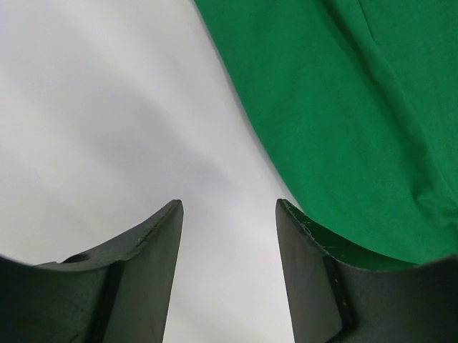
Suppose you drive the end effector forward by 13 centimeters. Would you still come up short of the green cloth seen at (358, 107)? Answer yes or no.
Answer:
No
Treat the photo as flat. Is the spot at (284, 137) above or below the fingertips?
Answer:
Above
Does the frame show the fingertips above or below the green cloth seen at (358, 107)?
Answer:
Below
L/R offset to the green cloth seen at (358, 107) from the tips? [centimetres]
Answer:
right: 8.9
